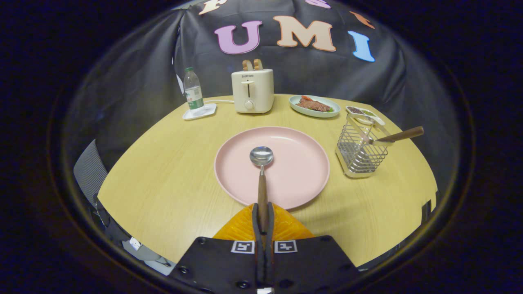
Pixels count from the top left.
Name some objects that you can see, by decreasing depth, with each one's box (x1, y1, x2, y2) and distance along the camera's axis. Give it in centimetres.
- white tray: [183, 103, 217, 120], 52.8 cm
- oval food plate: [289, 95, 341, 118], 52.2 cm
- cooked meat: [296, 98, 331, 112], 41.9 cm
- plastic bottle: [183, 67, 206, 116], 38.9 cm
- white toaster: [231, 69, 274, 113], 38.2 cm
- pink plate: [215, 127, 330, 209], 24.4 cm

